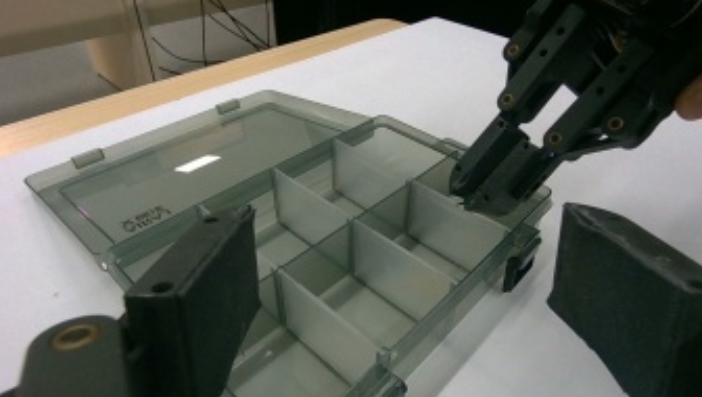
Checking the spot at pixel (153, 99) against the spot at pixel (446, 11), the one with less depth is the spot at pixel (153, 99).
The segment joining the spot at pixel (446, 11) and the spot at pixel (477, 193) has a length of 96.8 cm.
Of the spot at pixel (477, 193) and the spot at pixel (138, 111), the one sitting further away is the spot at pixel (138, 111).
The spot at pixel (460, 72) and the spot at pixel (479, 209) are 33.7 cm apart.
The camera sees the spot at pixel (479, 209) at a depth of 20.5 cm.
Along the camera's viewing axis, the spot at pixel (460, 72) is 50.2 cm out.
